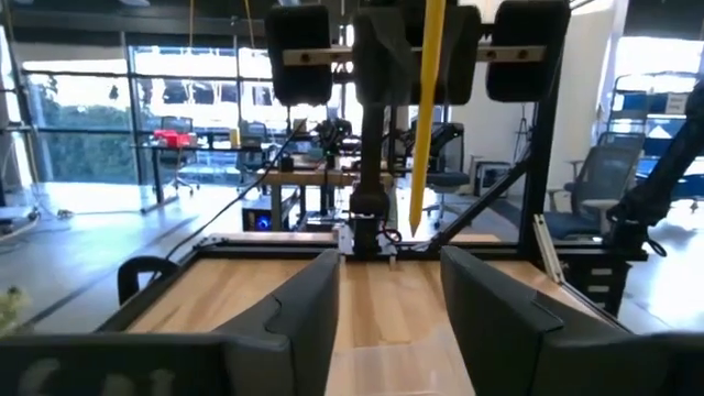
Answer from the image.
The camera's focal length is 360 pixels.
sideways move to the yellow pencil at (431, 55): right by 2.5 cm
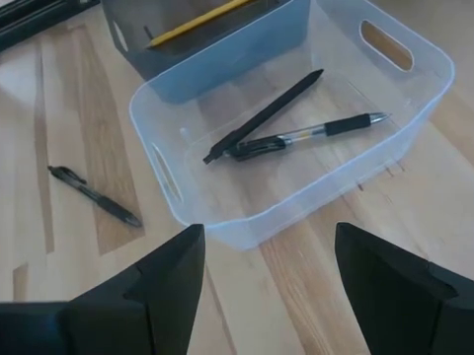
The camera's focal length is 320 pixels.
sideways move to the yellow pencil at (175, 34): left by 9.2 cm
